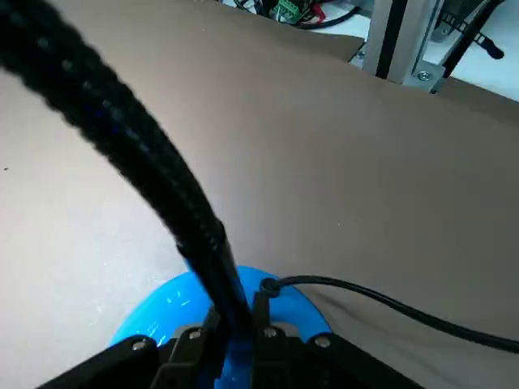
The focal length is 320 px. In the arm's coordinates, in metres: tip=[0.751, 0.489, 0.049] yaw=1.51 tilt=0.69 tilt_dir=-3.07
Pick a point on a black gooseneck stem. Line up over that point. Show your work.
Black gooseneck stem: pixel (162, 203)
Going straight down, the gripper lands at: (243, 305)
Error right in the image ≈ 0.001 m
Error up in the image ≈ -0.006 m, ignoring height (the point only appears above the landing spot because of the viewpoint)
Image right, in the arm's axes = (cos(yaw), sin(yaw)) = (cos(1.51), sin(1.51)) = (0.061, 0.998)
Image up, in the arm's axes = (-sin(yaw), cos(yaw)) = (-0.998, 0.061)
Move = error right × image right + error up × image up = 0.001 × (0.061, 0.998) + (-0.006) × (-0.998, 0.061) = (0.006, 0.001) m
New position = tip + move = (0.751, 0.489) + (0.006, 0.001) = (0.757, 0.490) m
Distance to move = √(0.006² + 0.001²) = 0.006 m
Lined up to begin with (within 0.02 m)? 0.006 < 0.02, so yes
